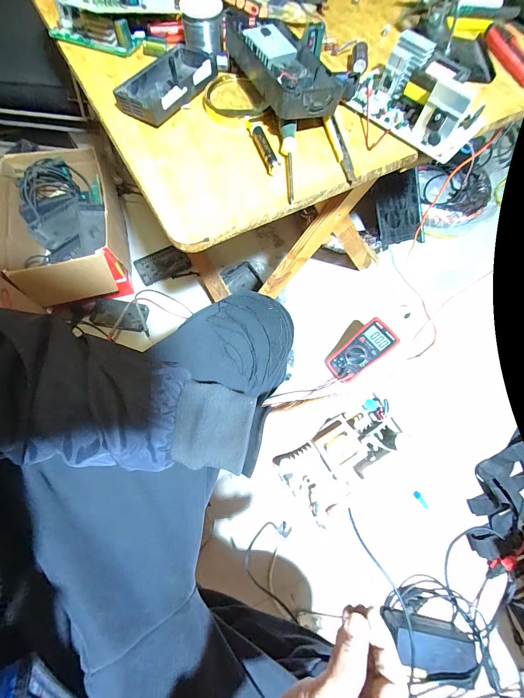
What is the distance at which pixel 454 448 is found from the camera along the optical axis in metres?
0.77

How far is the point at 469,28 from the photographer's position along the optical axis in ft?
1.47

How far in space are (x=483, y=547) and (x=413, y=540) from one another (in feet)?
0.46

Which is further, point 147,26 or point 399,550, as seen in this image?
point 399,550

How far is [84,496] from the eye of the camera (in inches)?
11.65

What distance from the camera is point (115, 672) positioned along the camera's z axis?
0.24m

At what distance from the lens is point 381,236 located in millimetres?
924

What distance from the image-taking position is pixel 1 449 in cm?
24.5

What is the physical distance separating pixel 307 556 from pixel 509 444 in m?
0.58

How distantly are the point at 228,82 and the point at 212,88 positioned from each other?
0.071ft

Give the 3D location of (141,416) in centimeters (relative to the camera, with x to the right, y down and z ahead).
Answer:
(-10.5, 5.9, 25.9)

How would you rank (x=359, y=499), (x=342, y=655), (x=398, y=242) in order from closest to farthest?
1. (x=342, y=655)
2. (x=359, y=499)
3. (x=398, y=242)

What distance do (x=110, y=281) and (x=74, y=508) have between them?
0.62 m

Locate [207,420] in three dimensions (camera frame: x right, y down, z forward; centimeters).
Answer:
(-5.1, 6.7, 28.0)

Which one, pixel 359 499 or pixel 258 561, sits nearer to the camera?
pixel 258 561

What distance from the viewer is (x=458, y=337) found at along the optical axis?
2.855 feet

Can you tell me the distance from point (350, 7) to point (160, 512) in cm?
76.8

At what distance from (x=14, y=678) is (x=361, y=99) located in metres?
0.61

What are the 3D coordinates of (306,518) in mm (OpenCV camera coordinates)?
(106, 408, 718)

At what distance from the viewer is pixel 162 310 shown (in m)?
0.89

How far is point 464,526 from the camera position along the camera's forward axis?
0.70 meters

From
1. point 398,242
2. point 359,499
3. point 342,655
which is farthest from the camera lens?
point 398,242

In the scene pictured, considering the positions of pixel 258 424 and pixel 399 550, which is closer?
pixel 258 424
